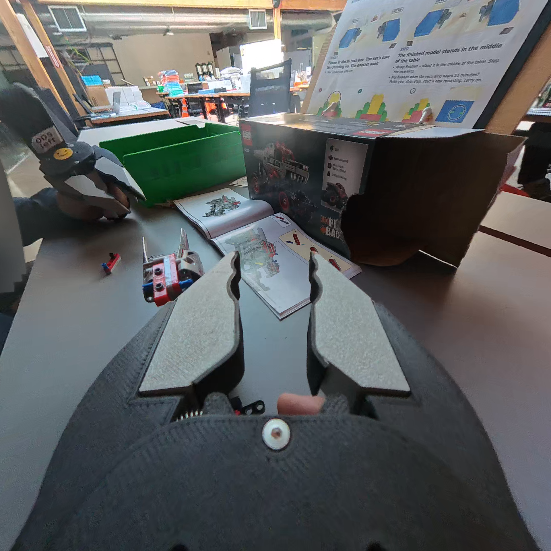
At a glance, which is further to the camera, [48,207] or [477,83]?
[48,207]

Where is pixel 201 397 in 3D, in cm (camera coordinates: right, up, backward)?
(-2.0, -3.4, -6.4)

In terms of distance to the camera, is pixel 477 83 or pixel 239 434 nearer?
pixel 239 434

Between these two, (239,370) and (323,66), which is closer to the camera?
(239,370)

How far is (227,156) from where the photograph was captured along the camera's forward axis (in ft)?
1.753

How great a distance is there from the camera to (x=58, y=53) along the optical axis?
466.5cm

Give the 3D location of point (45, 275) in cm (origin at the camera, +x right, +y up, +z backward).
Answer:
(-32.6, 0.1, -32.8)

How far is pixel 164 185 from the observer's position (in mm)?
477

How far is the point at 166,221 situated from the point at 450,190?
1.408ft

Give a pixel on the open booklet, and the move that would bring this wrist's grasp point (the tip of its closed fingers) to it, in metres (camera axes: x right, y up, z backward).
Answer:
[268, 238], offset (-0.010, 0.041, -0.192)

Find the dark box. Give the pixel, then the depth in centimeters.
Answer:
[313,178], 29.5 centimeters

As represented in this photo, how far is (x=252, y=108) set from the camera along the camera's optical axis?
1745 millimetres

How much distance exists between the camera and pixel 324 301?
0.094 meters

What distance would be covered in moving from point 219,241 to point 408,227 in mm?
259

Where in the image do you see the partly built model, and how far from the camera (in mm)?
(170, 271), 164 mm

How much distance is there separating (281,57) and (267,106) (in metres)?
3.811

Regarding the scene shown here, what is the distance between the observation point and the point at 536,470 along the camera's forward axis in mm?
139

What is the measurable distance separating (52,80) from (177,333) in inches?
255.73

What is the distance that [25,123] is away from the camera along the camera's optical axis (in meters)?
0.300

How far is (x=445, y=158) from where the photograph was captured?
0.235m
